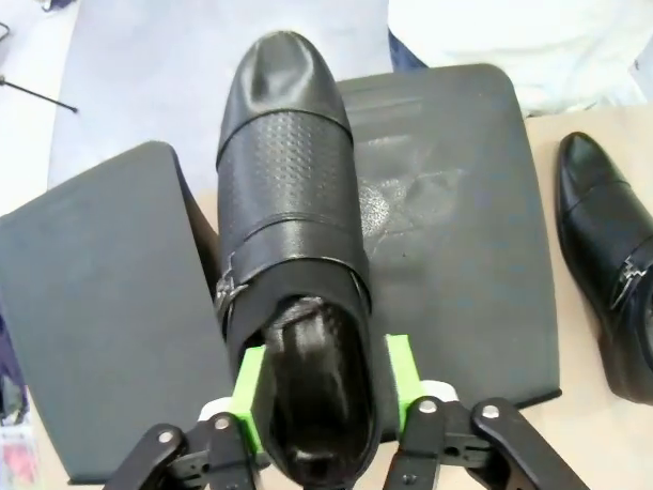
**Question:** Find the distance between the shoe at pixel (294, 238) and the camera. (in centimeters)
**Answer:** 16.9 centimeters

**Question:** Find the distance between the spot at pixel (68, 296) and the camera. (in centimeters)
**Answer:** 25.8 centimeters

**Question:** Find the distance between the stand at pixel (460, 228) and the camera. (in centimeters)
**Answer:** 24.7 centimeters

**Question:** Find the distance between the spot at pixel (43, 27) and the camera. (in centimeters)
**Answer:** 168.6 centimeters

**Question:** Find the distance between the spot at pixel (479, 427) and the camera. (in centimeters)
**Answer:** 8.7 centimeters

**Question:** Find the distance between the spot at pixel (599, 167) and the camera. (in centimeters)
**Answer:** 30.6 centimeters

